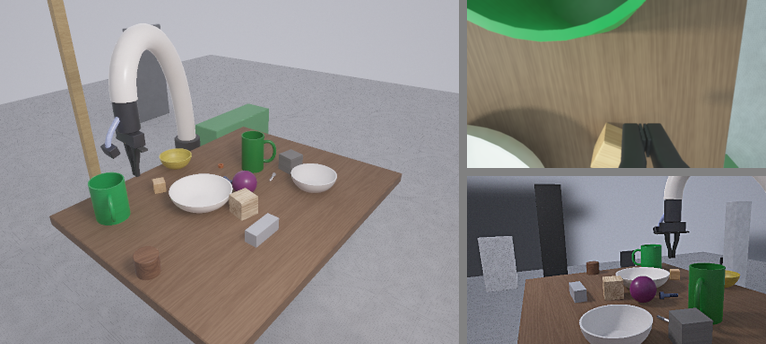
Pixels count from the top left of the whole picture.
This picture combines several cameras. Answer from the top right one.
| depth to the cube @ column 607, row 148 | 5.6 inches. |
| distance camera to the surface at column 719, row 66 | 5.9 inches. |
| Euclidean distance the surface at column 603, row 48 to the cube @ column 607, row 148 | 3.4 inches. |
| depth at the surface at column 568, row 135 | 6.9 inches. |
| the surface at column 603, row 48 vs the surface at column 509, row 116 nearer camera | The surface at column 603, row 48. |
